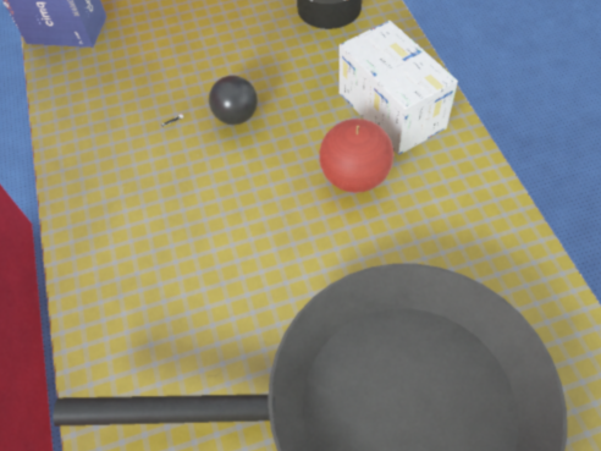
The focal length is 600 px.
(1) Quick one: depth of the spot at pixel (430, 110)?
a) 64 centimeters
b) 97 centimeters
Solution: a
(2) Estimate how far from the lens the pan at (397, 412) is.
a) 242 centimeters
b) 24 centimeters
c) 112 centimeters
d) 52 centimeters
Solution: d
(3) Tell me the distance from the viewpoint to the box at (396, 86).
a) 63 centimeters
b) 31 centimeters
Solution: a
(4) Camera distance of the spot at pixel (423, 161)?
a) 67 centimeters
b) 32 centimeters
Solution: a
